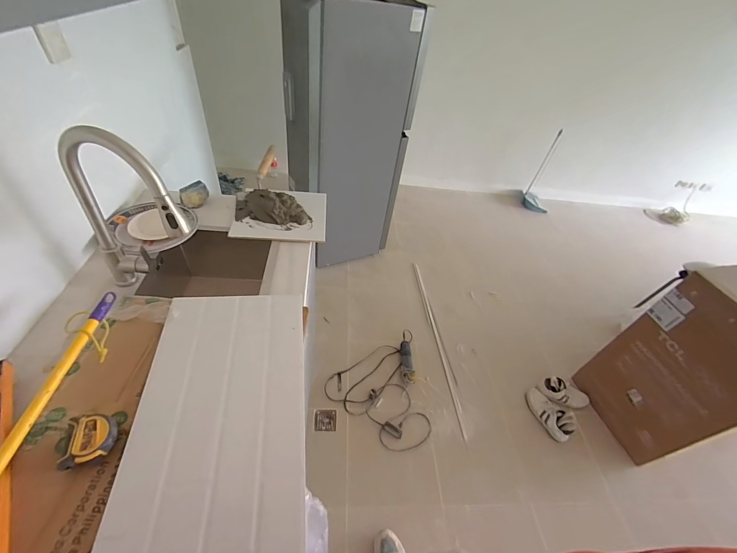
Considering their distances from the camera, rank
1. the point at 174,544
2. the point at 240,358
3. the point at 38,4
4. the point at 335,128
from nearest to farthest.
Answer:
the point at 38,4
the point at 174,544
the point at 240,358
the point at 335,128

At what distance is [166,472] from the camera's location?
0.543 m

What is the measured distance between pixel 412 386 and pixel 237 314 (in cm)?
131.1

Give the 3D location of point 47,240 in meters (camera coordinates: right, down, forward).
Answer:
(-0.766, -0.086, 0.775)

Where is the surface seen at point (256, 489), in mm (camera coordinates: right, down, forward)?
(-188, 356, 543)

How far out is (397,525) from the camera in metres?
1.396

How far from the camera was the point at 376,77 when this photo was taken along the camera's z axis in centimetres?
177.9

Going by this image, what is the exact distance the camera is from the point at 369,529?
4.475ft

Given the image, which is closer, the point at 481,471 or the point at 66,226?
the point at 66,226

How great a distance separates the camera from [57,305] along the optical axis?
802mm

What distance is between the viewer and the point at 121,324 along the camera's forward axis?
73.1 centimetres

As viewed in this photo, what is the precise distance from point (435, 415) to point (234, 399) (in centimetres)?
133.6

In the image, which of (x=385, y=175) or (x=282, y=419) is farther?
(x=385, y=175)

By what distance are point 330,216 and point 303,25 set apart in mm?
1092

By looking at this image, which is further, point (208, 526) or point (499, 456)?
point (499, 456)

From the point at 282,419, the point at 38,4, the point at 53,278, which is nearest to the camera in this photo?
the point at 38,4

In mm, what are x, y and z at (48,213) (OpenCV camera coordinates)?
(-762, -151, 772)

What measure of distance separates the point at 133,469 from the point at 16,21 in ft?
2.117

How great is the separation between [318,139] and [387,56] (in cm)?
55.1

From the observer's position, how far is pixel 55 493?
514 mm

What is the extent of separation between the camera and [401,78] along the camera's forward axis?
1.749 metres

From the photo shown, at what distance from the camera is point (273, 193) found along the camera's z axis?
114.2 cm

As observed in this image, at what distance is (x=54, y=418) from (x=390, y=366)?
4.935 ft
